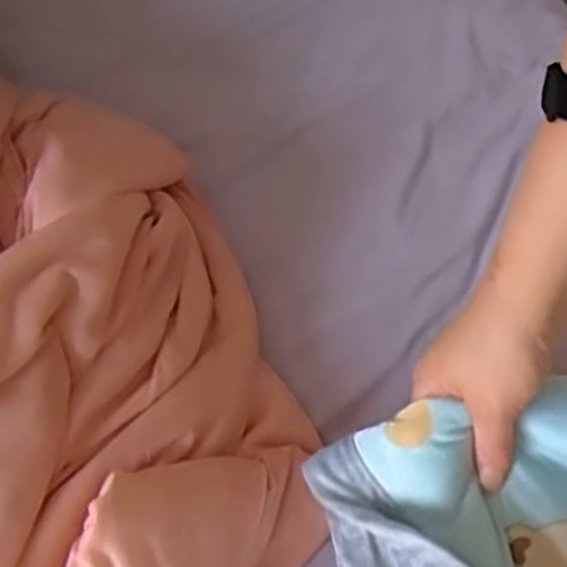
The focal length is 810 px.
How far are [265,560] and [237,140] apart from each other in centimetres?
30.8

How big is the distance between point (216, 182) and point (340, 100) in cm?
13.5

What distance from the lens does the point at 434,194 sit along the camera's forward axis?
620 millimetres

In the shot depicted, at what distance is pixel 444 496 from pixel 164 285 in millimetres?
213

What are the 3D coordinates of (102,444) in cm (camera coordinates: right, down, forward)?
(-10.1, 8.9, 49.0)

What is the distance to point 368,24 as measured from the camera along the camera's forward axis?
2.303 feet

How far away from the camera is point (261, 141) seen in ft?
2.116

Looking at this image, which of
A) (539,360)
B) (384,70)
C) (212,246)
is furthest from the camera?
(384,70)

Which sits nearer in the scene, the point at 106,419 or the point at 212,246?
the point at 106,419

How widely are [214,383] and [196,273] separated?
79 millimetres

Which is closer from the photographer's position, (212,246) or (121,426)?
(121,426)

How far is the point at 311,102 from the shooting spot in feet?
2.188

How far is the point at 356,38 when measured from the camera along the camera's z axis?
0.699m

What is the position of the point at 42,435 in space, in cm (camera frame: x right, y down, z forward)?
(-12.9, 8.0, 47.2)

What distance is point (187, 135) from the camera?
639 millimetres

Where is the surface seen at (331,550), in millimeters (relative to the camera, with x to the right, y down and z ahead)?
(31, 161, 524)

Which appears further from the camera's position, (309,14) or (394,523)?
(309,14)

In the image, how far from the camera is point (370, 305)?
59.0cm

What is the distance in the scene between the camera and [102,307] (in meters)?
0.494

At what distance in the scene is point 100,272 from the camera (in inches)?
19.46

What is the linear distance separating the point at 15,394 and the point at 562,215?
12.09 inches

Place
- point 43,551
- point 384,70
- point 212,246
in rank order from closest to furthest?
point 43,551, point 212,246, point 384,70

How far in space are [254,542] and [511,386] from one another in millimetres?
183
